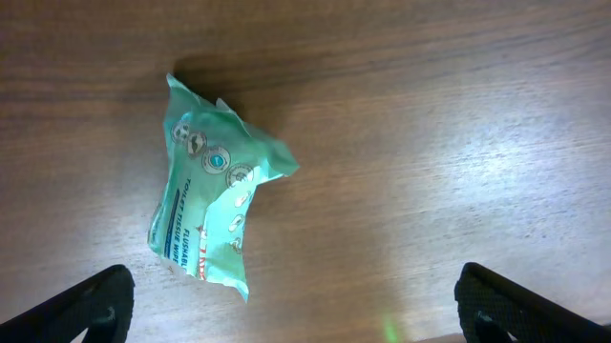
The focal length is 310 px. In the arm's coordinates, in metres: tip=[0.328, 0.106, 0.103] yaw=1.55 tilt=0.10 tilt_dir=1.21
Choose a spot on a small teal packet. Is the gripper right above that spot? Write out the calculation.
Small teal packet: at (225, 157)
Spot straight below the gripper: (287, 140)
Gap right in the picture ≈ -0.031 m
Gap up in the picture ≈ 0.011 m (measured in the arm's xy plane; from this camera angle, the point appears below the landing spot)
Picture right, in the arm's axes = (cos(yaw), sin(yaw)) = (cos(1.55), sin(1.55)) = (0.021, 1.000)
Picture up, in the arm's axes = (-sin(yaw), cos(yaw)) = (-1.000, 0.021)
Move = gap right * picture right + gap up * picture up = -0.031 * (0.021, 1.000) + 0.011 * (-1.000, 0.021) = (-0.012, -0.031) m
Target = tip + move = (0.328, 0.106) + (-0.012, -0.031) = (0.316, 0.075) m
Distance to move = sqrt((-0.012)^2 + (-0.031)^2) = 0.033 m
Lined up (within 0.02 m)? 0.033 >= 0.02, so no
